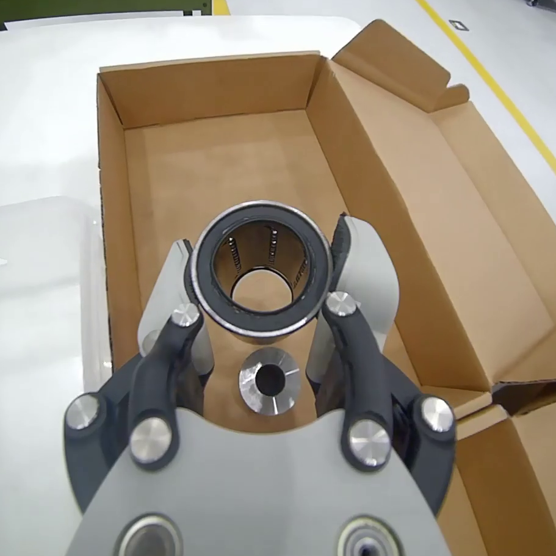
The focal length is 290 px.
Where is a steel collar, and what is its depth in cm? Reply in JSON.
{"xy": [269, 382], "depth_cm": 17.2}
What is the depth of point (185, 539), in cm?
4.4
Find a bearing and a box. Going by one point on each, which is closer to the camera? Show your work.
Bearing: pixel (259, 321), depth ≈ 10.0 cm
Box: pixel (210, 174), depth ≈ 28.2 cm
Depths: 10.0 < 28.2
Closer: bearing
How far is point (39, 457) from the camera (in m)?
0.182
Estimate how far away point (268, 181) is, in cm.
28.6
